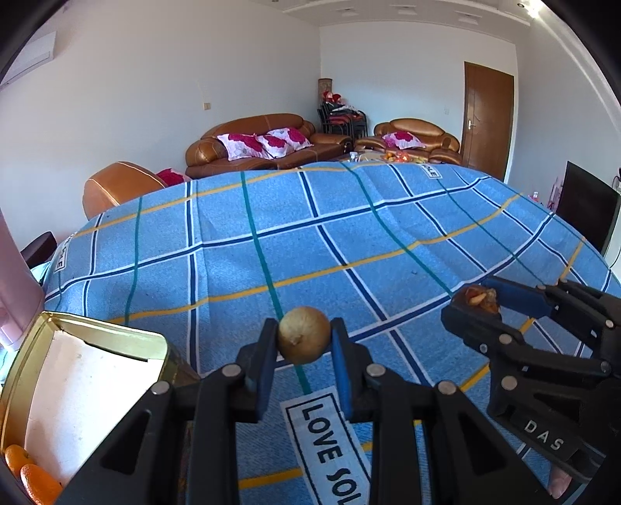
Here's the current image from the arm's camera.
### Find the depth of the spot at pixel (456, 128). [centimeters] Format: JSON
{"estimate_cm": 277}

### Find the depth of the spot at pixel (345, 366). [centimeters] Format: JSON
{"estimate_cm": 8}

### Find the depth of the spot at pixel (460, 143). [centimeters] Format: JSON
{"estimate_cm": 291}

